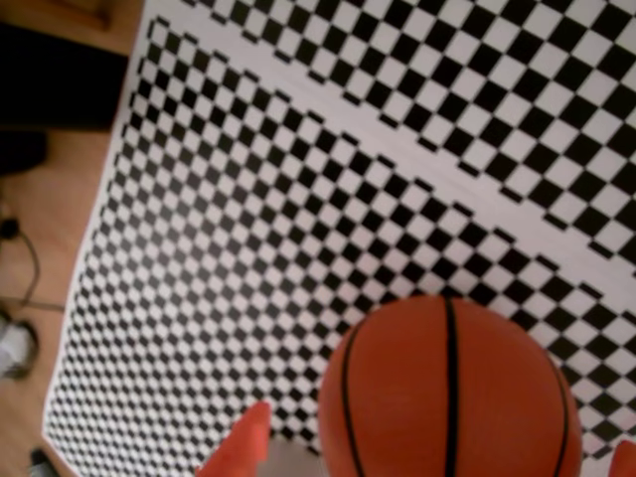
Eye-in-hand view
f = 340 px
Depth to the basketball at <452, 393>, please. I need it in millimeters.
The depth is 65 mm.
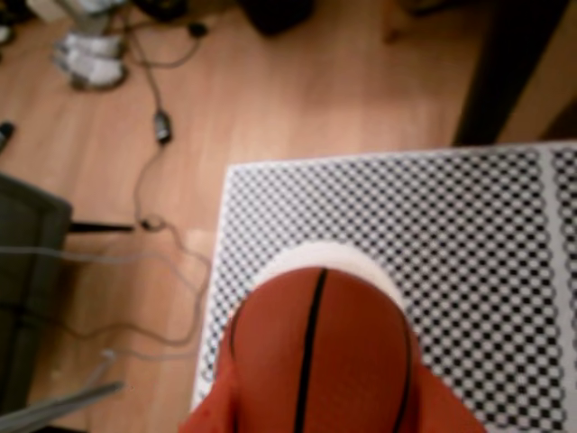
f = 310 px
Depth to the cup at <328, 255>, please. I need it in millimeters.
The depth is 177 mm.
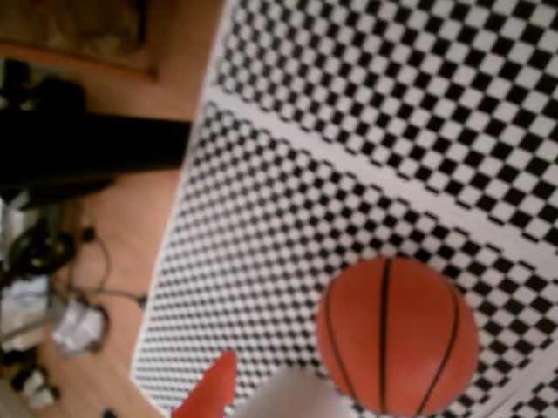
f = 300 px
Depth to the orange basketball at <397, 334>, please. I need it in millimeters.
The depth is 97 mm.
